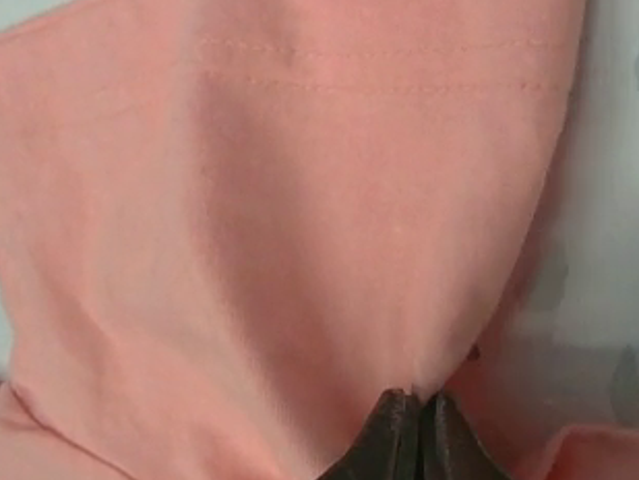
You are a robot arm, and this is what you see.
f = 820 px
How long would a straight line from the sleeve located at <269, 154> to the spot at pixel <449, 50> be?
4.2 cm
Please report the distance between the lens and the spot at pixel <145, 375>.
20.3 cm
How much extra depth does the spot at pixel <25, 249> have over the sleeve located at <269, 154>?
6.3 cm
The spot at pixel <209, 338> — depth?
17.6 cm
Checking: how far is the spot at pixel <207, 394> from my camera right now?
18.6 cm
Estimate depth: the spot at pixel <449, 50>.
14.2 cm
